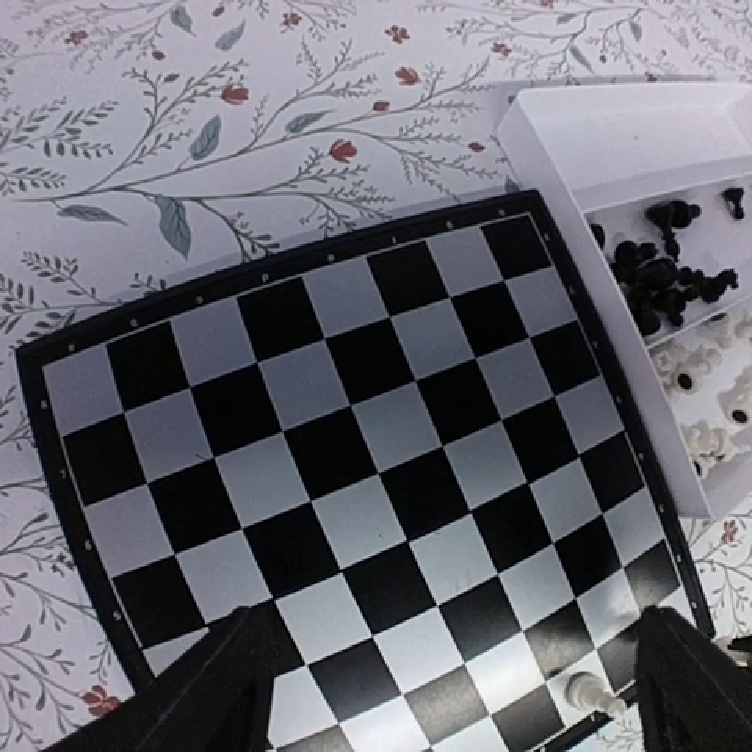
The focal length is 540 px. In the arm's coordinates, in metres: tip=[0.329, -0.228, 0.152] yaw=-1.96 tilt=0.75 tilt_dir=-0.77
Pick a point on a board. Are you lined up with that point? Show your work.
Board: pixel (372, 434)
Where the gripper would land if lowered straight down: (353, 561)
Gap right in the image ≈ 0.007 m
Gap up in the image ≈ 0.055 m
Image right, in the arm's axes = (cos(yaw), sin(yaw)) = (cos(-1.96), sin(-1.96)) = (-0.379, -0.925)
Image up, in the arm's axes = (-sin(yaw), cos(yaw)) = (0.925, -0.379)
Move = gap right * image right + gap up * image up = 0.007 * (-0.379, -0.925) + 0.055 * (0.925, -0.379) = (0.048, -0.027) m
Goal = tip + move = (0.329, -0.228) + (0.048, -0.027) = (0.377, -0.255) m
Length of the move = sqrt(0.048^2 + (-0.027)^2) = 0.055 m
Lined up (within 0.02 m)? 0.055 >= 0.02, so no
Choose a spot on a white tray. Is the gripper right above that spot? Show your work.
White tray: pixel (605, 149)
Where the gripper would land if lowered straight down: (353, 561)
Gap right in the image ≈ 0.156 m
Gap up in the image ≈ 0.251 m
Image right, in the arm's axes = (cos(yaw), sin(yaw)) = (cos(-1.96), sin(-1.96)) = (-0.379, -0.925)
Image up, in the arm's axes = (-sin(yaw), cos(yaw)) = (0.925, -0.379)
Move = gap right * image right + gap up * image up = 0.156 * (-0.379, -0.925) + 0.251 * (0.925, -0.379) = (0.173, -0.239) m
Goal = tip + move = (0.329, -0.228) + (0.173, -0.239) = (0.502, -0.467) m
Length of the move = sqrt(0.173^2 + (-0.239)^2) = 0.295 m
Lined up (within 0.02 m)? 0.295 >= 0.02, so no
